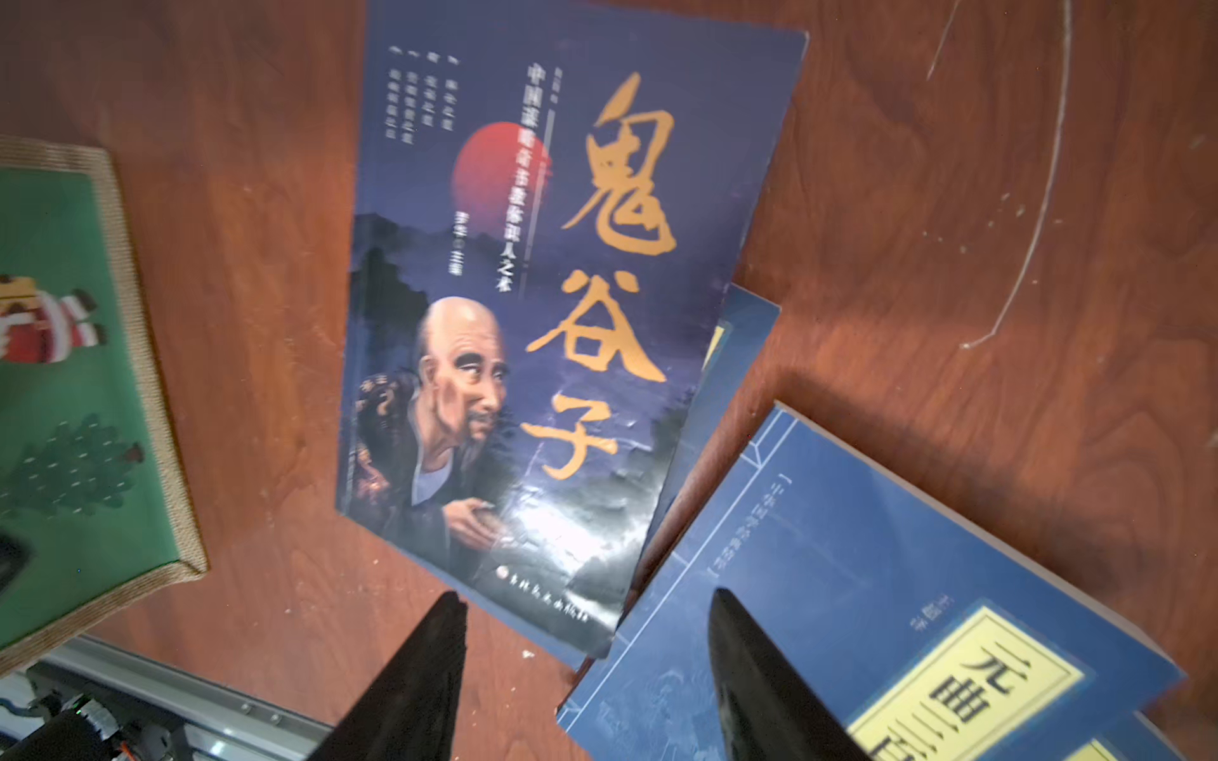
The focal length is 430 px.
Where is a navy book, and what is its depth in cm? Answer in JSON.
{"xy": [568, 136], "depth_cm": 13.5}
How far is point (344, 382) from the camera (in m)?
0.192
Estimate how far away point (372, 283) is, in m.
0.171
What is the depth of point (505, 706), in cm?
24.4
